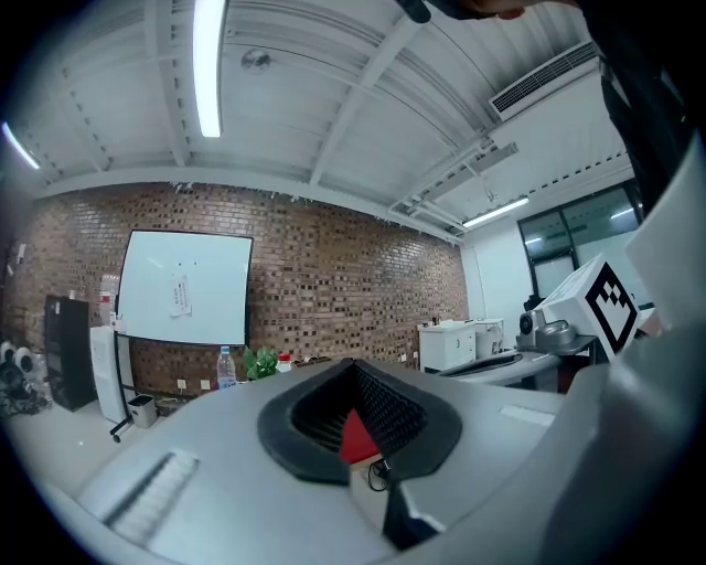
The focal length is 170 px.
(1) Does the camera see the blue-capped bottle located at 225,368 at a greater distance than the spot at pixel 330,131?
Solution: no
(2) Does the camera see the spot at pixel 445,247 at a greater distance than the spot at pixel 376,196?
Solution: yes
(3) Does the camera see the spot at pixel 492,352 at a greater distance than the spot at pixel 222,178?
Solution: yes
